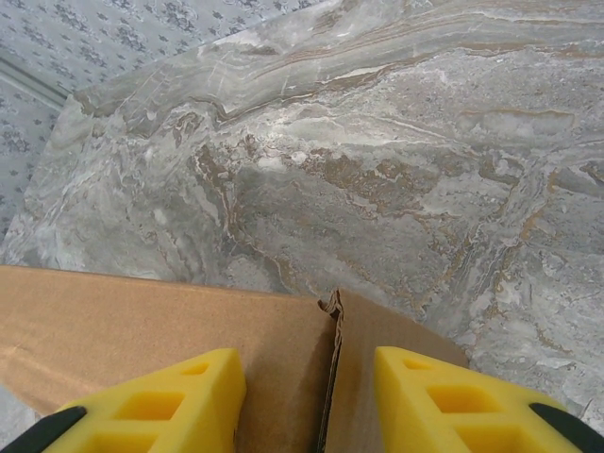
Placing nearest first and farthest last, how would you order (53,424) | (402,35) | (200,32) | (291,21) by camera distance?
(53,424) < (402,35) < (291,21) < (200,32)

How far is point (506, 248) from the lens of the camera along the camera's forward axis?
220mm

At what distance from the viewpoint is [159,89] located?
529mm

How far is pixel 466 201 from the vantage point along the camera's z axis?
9.54 inches

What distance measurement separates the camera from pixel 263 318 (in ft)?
0.337

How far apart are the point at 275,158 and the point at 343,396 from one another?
28.5 centimetres

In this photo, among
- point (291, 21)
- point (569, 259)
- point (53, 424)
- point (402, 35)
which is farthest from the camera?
point (291, 21)

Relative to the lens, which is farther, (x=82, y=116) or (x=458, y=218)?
(x=82, y=116)

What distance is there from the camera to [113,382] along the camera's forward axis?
11.8 cm

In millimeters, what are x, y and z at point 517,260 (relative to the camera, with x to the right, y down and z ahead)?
(126, 20, 215)

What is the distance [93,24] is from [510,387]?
26.94 inches

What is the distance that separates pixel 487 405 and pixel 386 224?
206 mm

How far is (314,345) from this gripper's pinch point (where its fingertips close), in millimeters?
6

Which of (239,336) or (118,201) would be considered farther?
(118,201)

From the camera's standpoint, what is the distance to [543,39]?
252mm

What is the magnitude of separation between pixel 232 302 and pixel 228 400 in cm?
3.4

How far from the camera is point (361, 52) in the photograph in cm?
34.1

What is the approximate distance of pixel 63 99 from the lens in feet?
2.504

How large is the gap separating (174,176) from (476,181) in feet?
1.080

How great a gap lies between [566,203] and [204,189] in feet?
1.044

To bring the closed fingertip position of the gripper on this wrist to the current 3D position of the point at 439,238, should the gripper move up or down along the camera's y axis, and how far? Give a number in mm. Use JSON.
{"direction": "up", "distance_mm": 28}

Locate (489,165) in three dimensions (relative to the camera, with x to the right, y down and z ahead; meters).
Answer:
(0.123, -0.041, 0.242)

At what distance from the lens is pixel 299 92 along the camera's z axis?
1.203 feet

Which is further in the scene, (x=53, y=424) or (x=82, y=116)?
(x=82, y=116)

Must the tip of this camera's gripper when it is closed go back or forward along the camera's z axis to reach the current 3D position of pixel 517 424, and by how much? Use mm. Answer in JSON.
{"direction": "back", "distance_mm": 36}

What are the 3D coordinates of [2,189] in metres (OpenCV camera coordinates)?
(-0.574, -0.072, 0.696)

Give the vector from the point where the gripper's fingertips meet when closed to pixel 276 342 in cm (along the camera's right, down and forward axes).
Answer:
(-0.8, -0.5, 0.3)
